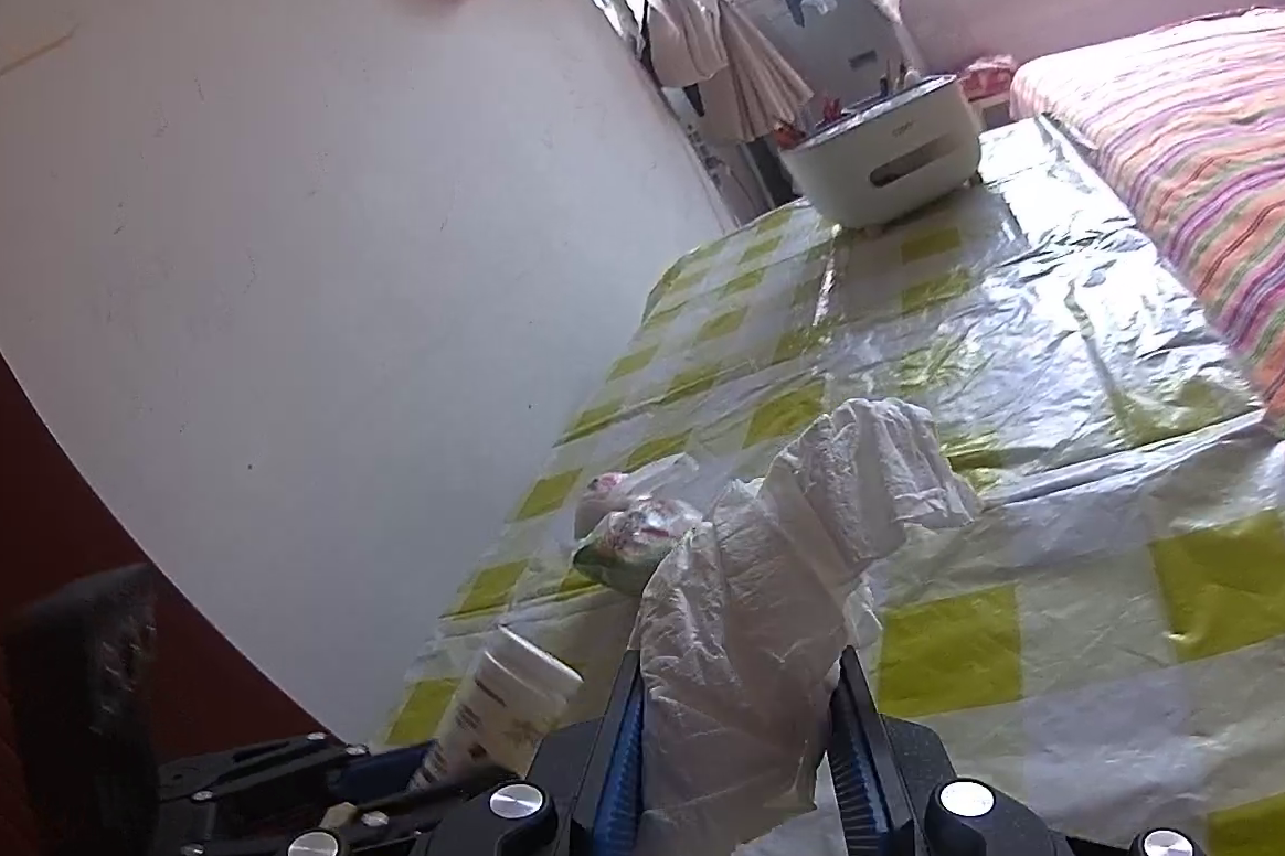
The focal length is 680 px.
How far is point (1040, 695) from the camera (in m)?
0.21
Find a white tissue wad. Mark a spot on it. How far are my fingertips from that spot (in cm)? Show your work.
Where the fingertips would meet: at (736, 695), depth ~ 12.9 cm
White tissue wad: at (742, 634), depth ~ 10.4 cm
Forward = object depth - fingertip depth = 10.4 - 12.9 = -2.5 cm
Right of the fingertips ~ 0.1 cm
Down from the fingertips ~ -1.7 cm
Straight-line distance = sqrt(forward**2 + right**2 + down**2) = sqrt((-2.5)**2 + 0.1**2 + (-1.7)**2) = 3.0 cm
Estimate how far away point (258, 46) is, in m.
0.55
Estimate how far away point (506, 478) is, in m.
0.84
